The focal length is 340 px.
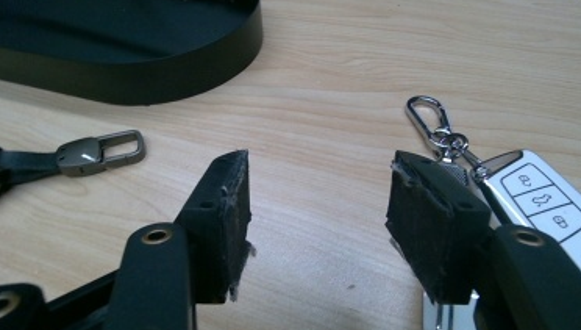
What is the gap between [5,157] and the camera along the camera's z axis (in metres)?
0.169

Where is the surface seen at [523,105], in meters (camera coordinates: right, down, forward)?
(0.141, -0.036, 0.203)

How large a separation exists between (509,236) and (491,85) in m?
0.185

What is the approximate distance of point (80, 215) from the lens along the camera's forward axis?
0.160m

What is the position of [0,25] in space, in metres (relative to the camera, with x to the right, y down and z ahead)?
(-0.237, -0.114, 0.279)

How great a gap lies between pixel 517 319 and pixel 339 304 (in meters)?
0.082

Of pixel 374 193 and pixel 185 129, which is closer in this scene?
pixel 374 193

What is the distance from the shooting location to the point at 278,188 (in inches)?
6.58

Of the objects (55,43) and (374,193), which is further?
(55,43)

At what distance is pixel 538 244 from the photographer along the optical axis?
0.064 meters

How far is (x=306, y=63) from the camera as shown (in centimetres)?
23.7

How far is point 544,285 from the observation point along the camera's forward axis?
5.5cm

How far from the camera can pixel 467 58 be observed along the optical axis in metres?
0.238

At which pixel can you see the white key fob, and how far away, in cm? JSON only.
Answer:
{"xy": [556, 213], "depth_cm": 13.5}

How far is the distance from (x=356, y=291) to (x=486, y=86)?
0.164 meters

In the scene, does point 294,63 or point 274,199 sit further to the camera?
point 294,63

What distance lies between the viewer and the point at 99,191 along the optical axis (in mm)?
168

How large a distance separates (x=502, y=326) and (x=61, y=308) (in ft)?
0.264
